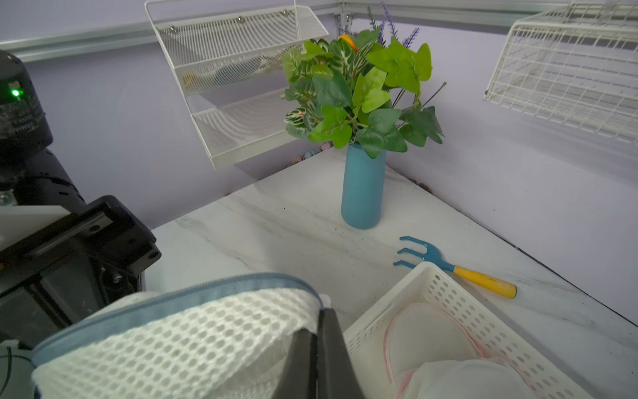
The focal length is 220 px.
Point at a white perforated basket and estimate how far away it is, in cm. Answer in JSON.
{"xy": [207, 63], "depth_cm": 39.0}
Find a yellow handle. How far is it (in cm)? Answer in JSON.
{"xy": [501, 287], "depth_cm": 41.1}
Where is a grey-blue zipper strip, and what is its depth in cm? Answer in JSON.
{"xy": [116, 322], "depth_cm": 7.6}
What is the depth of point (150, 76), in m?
0.484
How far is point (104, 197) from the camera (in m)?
0.157
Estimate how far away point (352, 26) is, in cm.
63.8
